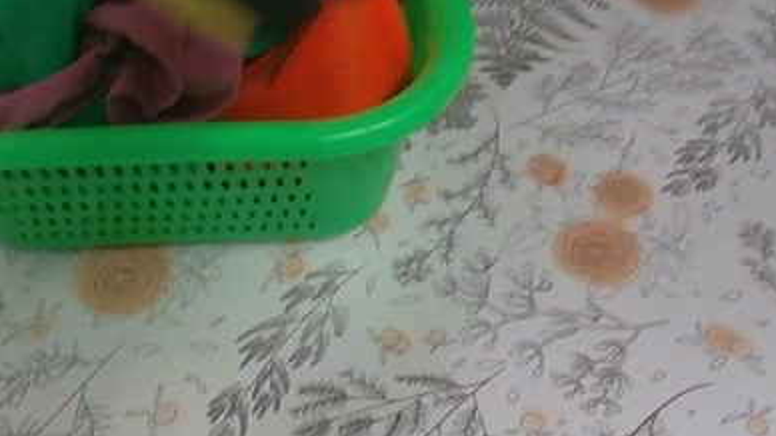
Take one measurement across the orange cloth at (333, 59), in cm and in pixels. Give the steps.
Actual size ~ 8.2 cm
Edge pixels: (226, 113), (405, 23)
Size in the image = sqrt((405 - 226)**2 + (113 - 23)**2) = 200 px
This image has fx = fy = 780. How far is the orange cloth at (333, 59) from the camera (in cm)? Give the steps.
Distance from the camera = focal length * actual size / size in the image = 780 * 8.2 / 200 = 32.0 cm
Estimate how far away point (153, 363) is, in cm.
33.2
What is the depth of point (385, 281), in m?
0.353
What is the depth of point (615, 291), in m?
0.347
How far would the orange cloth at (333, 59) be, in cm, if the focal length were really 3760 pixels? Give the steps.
Distance from the camera = focal length * actual size / size in the image = 3760 * 8.2 / 200 = 154.2 cm
